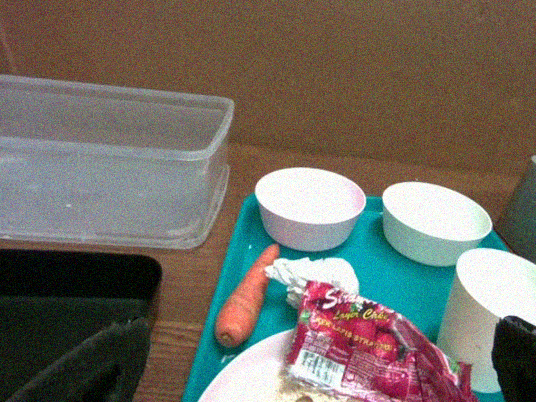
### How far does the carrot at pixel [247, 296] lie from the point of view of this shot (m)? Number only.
0.281

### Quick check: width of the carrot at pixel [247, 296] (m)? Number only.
0.024

